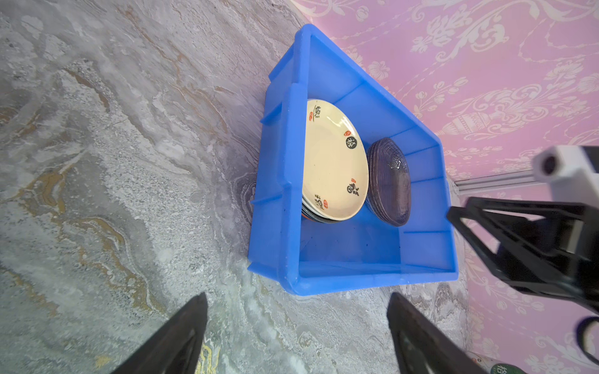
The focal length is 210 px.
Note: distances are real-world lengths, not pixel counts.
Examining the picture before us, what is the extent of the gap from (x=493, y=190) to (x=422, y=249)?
1.844ft

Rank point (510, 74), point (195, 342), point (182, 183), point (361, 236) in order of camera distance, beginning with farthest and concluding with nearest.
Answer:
point (510, 74) > point (361, 236) > point (182, 183) > point (195, 342)

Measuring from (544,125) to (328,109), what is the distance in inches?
23.38

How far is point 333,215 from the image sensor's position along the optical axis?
0.881 feet

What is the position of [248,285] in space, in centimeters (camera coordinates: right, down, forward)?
(-5.6, 10.0, 23.0)

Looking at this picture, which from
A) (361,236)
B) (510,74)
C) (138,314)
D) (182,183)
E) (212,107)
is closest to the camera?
(138,314)

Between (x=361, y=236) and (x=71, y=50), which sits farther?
(x=361, y=236)

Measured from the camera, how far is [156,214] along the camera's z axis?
18.7cm

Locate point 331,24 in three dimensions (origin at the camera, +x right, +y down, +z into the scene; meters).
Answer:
(0.061, -0.293, 0.402)

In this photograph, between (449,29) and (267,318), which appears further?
(449,29)

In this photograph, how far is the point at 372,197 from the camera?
35.2 centimetres

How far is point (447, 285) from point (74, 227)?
28.88 inches

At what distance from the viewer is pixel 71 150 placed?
16.1 centimetres

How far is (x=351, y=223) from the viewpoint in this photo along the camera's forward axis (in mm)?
353

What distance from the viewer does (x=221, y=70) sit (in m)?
0.252

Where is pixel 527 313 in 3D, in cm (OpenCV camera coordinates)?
(63.3, 32.8, 59.5)

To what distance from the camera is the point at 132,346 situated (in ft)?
0.541

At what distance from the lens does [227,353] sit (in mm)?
208

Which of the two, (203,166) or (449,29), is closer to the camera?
(203,166)

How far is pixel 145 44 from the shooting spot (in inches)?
8.07

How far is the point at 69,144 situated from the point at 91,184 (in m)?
0.032

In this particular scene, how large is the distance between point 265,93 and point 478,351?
0.891m

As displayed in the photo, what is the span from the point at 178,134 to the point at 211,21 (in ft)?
0.482
